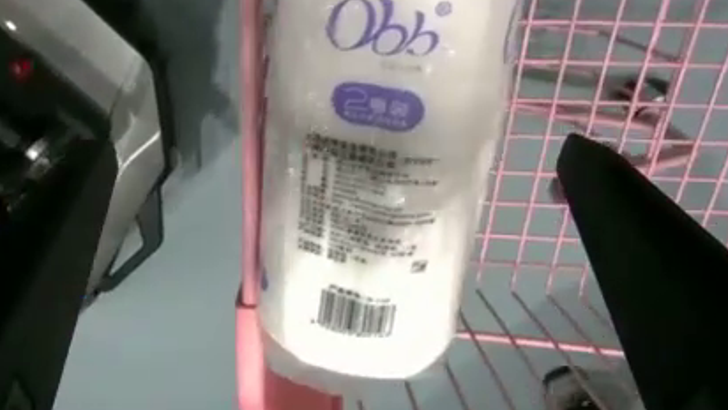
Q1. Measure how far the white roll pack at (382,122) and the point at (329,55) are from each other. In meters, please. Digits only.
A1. 0.024

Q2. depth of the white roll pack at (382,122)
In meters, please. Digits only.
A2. 0.167

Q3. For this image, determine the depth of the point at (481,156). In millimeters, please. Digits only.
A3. 180

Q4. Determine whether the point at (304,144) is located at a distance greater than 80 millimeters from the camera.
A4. yes

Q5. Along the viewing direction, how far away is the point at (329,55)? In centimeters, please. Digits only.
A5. 16.3

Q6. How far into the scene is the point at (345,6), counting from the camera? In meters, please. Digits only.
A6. 0.155

